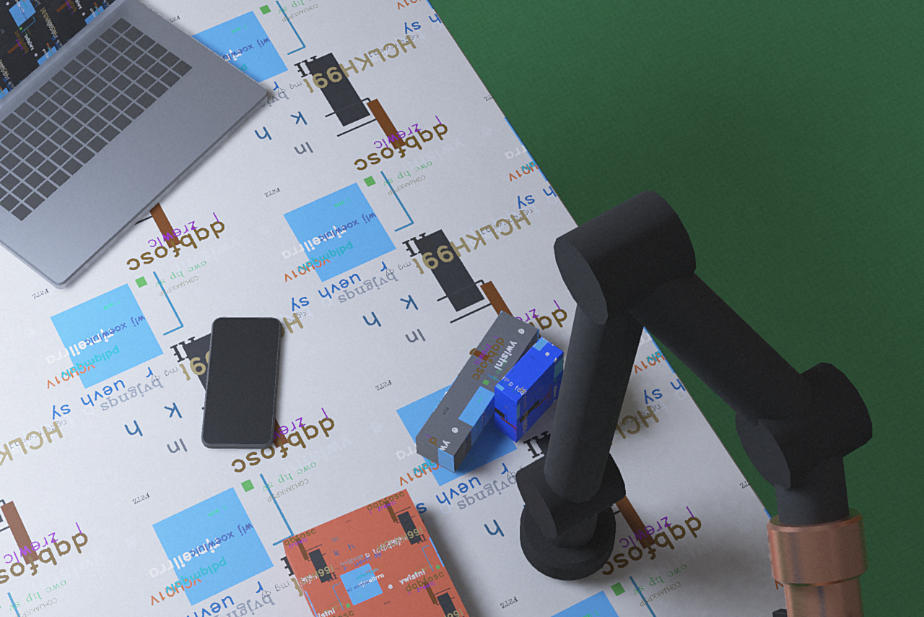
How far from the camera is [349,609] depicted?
1.929m

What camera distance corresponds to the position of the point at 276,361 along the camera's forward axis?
2092 mm

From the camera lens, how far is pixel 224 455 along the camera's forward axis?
2.048 metres

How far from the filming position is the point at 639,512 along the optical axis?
2008 mm

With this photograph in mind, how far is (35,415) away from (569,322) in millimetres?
553

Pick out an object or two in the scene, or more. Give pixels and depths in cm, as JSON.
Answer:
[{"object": "phone", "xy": [242, 383], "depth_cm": 208.0}]

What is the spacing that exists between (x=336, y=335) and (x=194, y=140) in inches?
11.39

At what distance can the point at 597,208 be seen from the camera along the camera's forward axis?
3221 mm

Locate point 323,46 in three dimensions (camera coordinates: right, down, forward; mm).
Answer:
(-157, -295, 2308)

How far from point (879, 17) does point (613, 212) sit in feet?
6.787

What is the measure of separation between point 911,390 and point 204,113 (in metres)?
1.286

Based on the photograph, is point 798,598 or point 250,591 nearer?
point 798,598

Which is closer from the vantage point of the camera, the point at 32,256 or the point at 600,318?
the point at 600,318

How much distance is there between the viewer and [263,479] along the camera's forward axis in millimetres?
2034

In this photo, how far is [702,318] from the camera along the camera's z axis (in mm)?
1477

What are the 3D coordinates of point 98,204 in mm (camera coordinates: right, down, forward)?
(-389, -111, 2190)

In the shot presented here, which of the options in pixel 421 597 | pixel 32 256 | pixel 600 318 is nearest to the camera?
pixel 600 318

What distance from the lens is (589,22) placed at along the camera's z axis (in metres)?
3.409
